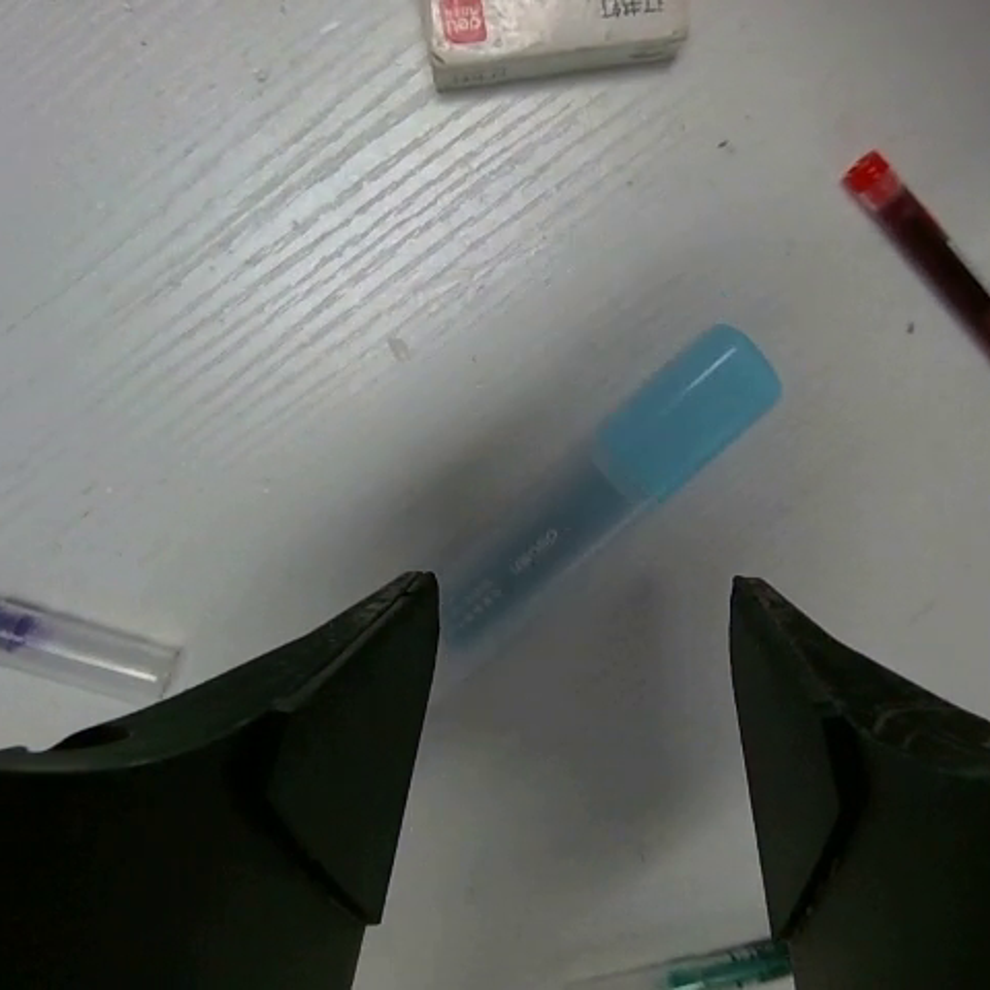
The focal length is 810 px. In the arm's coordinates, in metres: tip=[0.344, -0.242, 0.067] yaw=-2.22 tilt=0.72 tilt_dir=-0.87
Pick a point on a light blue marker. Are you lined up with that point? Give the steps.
Light blue marker: pixel (696, 407)
Spot straight below the gripper: (556, 542)
Offset right in the picture ~ 0.033 m
Offset up in the picture ~ 0.031 m
Picture right, in the arm's axes = (cos(yaw), sin(yaw)) = (cos(-2.22), sin(-2.22)) = (-0.605, -0.797)
Picture up, in the arm's axes = (-sin(yaw), cos(yaw)) = (0.797, -0.605)
Move = offset right * picture right + offset up * picture up = 0.033 * (-0.605, -0.797) + 0.031 * (0.797, -0.605) = (0.005, -0.045) m
New position = tip + move = (0.344, -0.242) + (0.005, -0.045) = (0.349, -0.287) m
Length of the move = sqrt(0.005**2 + (-0.045)**2) = 0.045 m
Lined up (within 0.02 m)? 0.045 >= 0.02, so no
